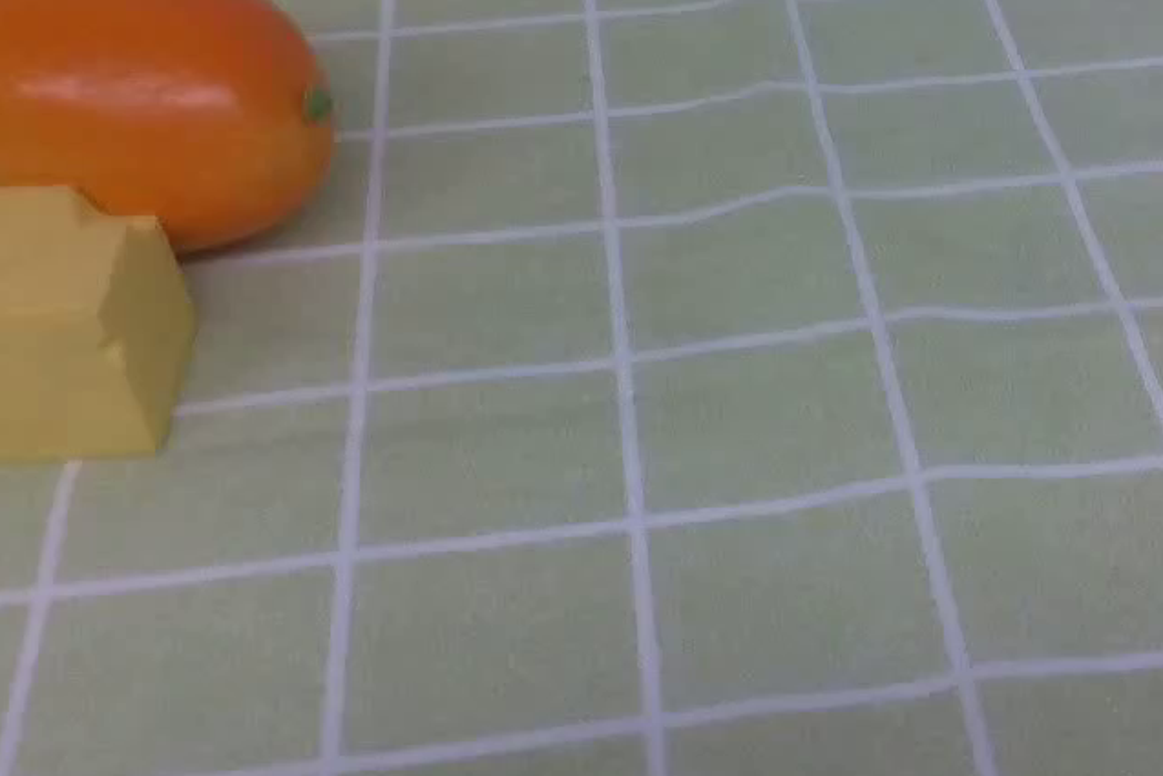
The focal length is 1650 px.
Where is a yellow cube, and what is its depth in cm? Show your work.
Position in the image: (42, 309)
Opposite edges: (35, 188), (48, 458)
Apparent span = √((48 - 35)² + (458 - 188)²) = 270 px
Physical span ≈ 4.8 cm
Depth = focal length · physical span / apparent span = 1650 · 4.8 / 270 = 29.3 cm
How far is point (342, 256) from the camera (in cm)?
33.7
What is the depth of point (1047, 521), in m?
0.285
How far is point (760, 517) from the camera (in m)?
0.286
